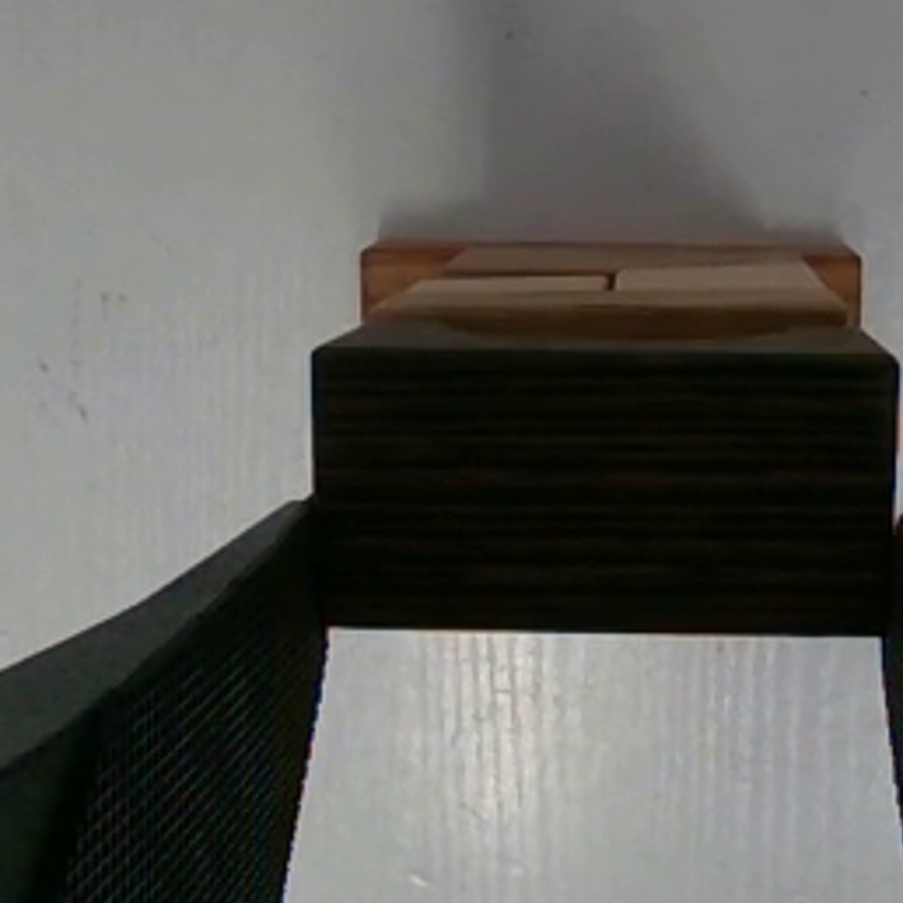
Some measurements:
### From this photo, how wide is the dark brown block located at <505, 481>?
2.9 cm.

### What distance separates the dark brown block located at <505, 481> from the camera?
13.9 cm.

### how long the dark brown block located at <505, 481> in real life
5.8 cm.

